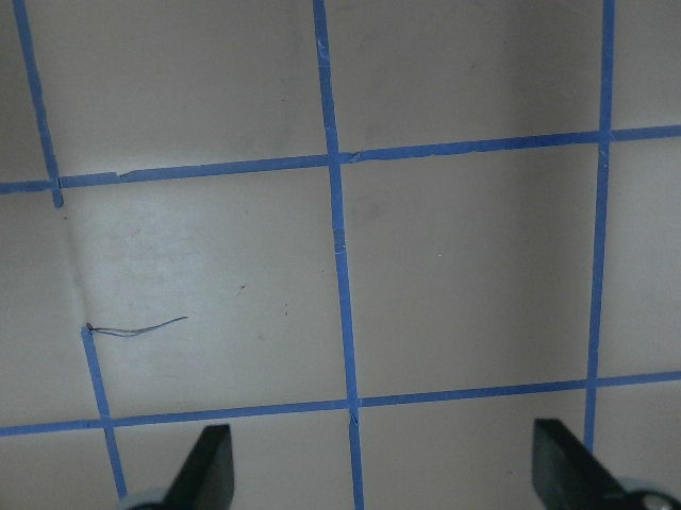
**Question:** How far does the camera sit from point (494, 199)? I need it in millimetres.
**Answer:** 446

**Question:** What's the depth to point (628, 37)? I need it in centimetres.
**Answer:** 41.4

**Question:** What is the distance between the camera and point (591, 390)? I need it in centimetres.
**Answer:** 49.4

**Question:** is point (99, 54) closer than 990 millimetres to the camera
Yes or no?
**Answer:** Yes

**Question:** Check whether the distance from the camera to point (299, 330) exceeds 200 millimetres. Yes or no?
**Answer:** Yes

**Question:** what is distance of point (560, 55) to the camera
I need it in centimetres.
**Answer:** 41.7

